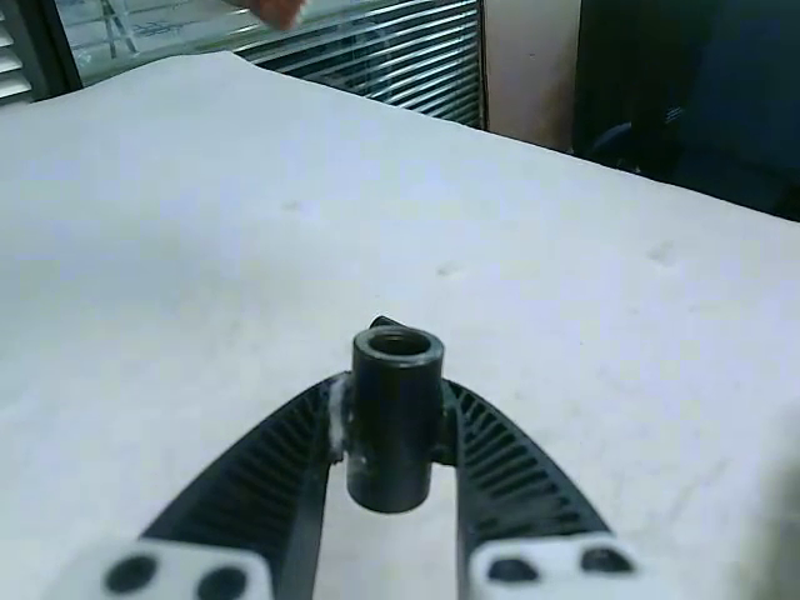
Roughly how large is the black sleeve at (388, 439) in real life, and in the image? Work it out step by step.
Actual size ≈ 4.3 cm
Edge pixels: (382, 513), (398, 323)
Size in the image = sqrt((398 - 382)^2 + (513 - 323)^2) = 191 px
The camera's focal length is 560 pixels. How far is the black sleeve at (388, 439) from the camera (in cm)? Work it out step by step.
Depth = focal length * actual size / size in the image = 560 * 4.3 / 191 = 12.6 cm
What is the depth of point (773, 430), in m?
0.261
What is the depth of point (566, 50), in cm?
144.5
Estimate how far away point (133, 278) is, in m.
0.339
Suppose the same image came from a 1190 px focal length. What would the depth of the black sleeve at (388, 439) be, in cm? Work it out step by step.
Depth = focal length * actual size / size in the image = 1190 * 4.3 / 191 = 26.8 cm
